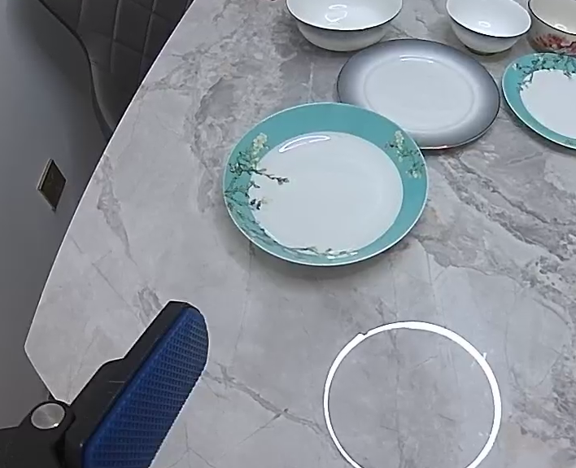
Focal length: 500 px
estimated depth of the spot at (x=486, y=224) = 47.9 centimetres.
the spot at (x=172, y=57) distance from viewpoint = 66.0 centimetres.
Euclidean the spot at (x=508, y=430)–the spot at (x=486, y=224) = 21.1 centimetres.
